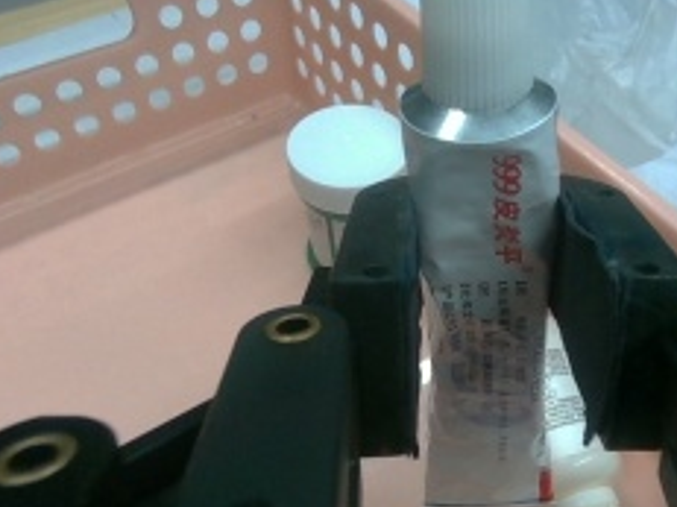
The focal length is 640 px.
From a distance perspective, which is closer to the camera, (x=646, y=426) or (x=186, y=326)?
(x=646, y=426)

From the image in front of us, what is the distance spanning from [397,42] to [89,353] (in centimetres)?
14.7

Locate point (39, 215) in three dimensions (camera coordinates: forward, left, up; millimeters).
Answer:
(271, 114, 15)

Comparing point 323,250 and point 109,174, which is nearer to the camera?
point 323,250

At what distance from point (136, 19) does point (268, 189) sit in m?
0.078

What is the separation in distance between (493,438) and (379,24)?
15.5cm

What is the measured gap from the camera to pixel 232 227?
10.28 inches

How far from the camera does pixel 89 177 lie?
28.1 cm

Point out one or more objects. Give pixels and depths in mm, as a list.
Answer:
- tube [482,241]: 98 mm

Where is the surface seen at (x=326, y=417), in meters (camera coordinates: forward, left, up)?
(0.063, 0.001, -0.016)

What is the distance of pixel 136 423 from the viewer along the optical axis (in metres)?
0.212

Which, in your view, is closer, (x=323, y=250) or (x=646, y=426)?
(x=646, y=426)

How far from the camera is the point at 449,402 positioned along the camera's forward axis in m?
0.112

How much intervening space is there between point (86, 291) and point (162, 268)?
0.088ft

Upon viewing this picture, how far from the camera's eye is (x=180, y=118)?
288 mm

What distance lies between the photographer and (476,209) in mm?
96

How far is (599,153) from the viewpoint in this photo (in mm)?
158

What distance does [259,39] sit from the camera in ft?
0.929
